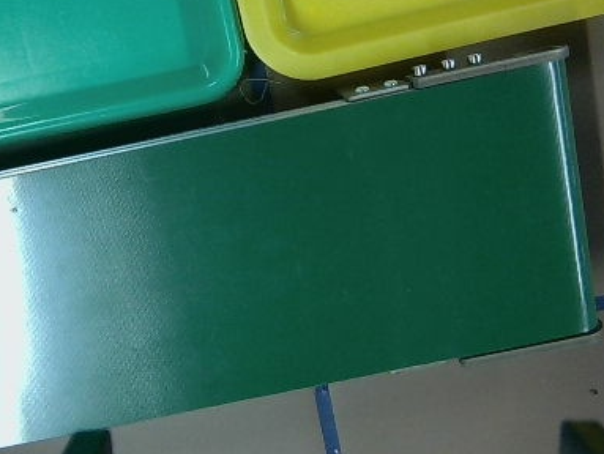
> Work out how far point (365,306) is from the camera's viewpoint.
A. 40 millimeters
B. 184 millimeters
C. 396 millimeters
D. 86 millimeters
C
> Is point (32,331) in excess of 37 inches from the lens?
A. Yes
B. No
B
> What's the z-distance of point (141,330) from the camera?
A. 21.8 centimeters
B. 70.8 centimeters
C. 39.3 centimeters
C
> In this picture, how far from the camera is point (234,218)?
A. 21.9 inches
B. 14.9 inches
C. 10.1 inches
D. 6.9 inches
B
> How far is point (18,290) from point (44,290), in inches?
0.6 inches
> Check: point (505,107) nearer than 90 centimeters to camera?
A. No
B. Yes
B
